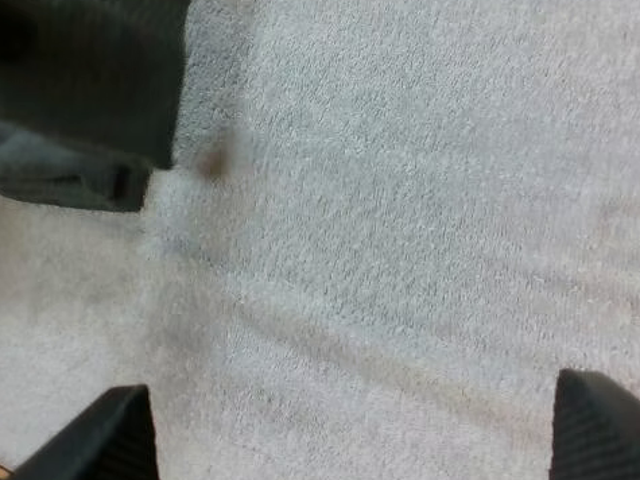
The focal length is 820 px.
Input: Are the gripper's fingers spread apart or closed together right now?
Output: The gripper is open, with its two fingers well apart.
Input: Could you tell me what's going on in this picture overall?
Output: A pale, fuzzy fabric with soft creases fills most of the view, and there is a small brownish mark on it. A dark, blurry grey-green object reaches in from the top left. Two dark gripper fingers show at the bottom corners.
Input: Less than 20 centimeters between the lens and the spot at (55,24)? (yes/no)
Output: no
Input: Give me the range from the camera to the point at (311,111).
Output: 51.7 centimeters
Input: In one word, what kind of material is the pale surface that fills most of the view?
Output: Fabric
